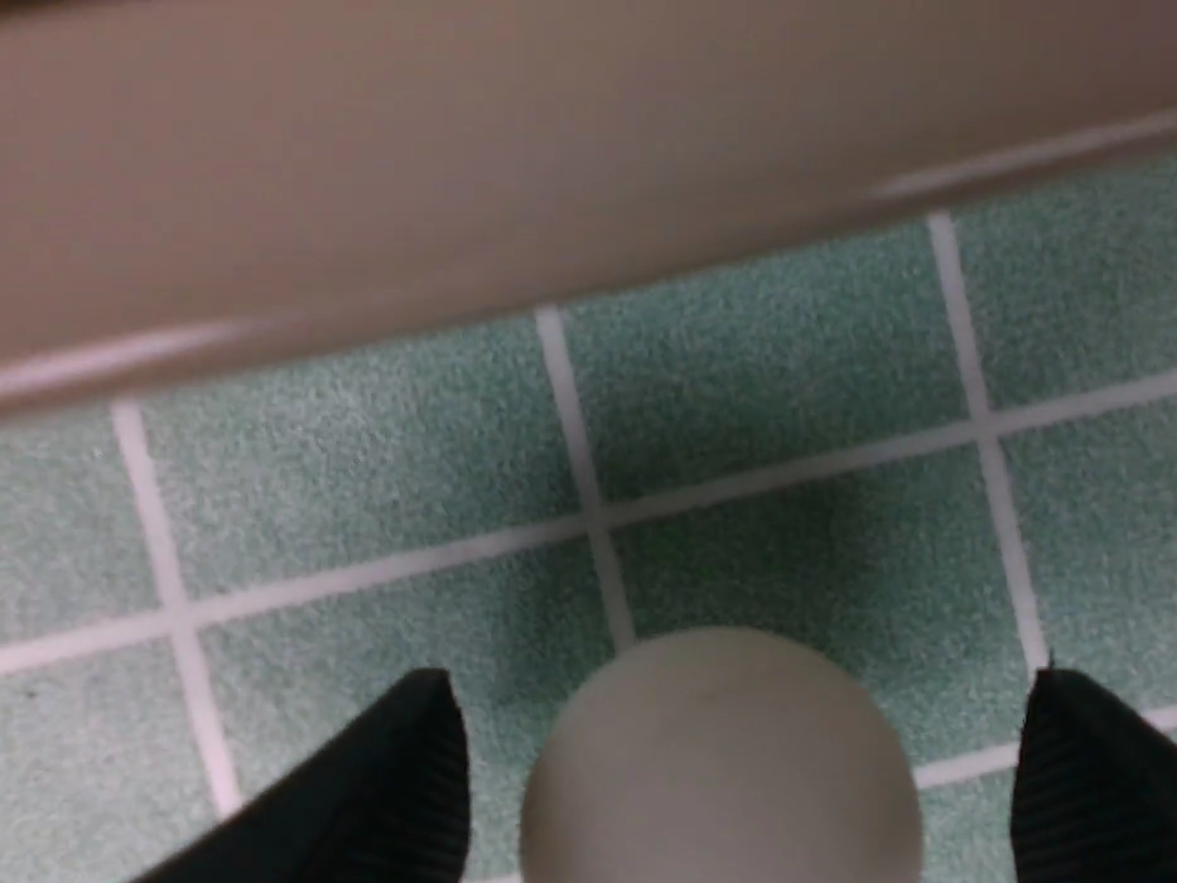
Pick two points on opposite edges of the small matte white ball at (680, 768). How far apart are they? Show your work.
Real span ≈ 3.5 cm
Opposite edges: (534, 768), (908, 768)
Span in the image = 908 − 534 = 374 px
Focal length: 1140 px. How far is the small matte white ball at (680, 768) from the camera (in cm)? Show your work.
Depth = focal length × real span ÷ span in the image = 1140 × 3.5 ÷ 374 = 10.7 cm
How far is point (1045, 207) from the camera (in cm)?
13.8
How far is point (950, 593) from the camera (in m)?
0.14
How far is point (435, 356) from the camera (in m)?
0.13
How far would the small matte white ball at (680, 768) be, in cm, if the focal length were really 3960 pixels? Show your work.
Depth = focal length × real span ÷ span in the image = 3960 × 3.5 ÷ 374 = 37.1 cm
